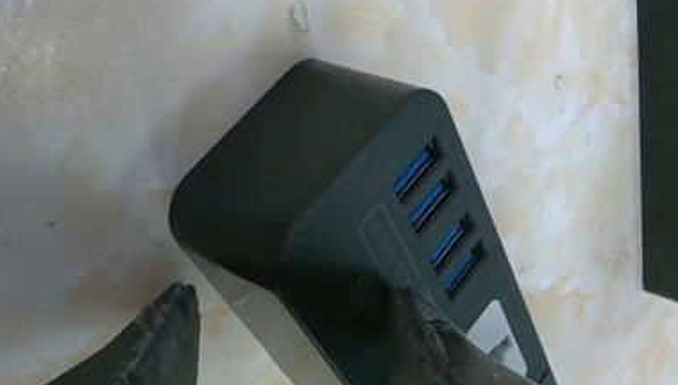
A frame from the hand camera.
Which is at less depth: the point at (49, 273) or the point at (632, 188)? The point at (49, 273) is closer to the camera.
Which lies at a shorter distance from the camera: the point at (68, 111) or the point at (550, 99)? The point at (68, 111), it seems.
Distance of the point at (271, 160) from the lens in centimetres? Its depth is about 13.7 cm.
how far is it the point at (632, 188) to the point at (81, 86)
Measure in centimetres. approx 21.7 cm
I want to know how far the point at (81, 86) is from the camera. Measure in centimetres. 12.6 cm, roughly.
Check: the point at (315, 206) nearer than 30 cm to camera? Yes
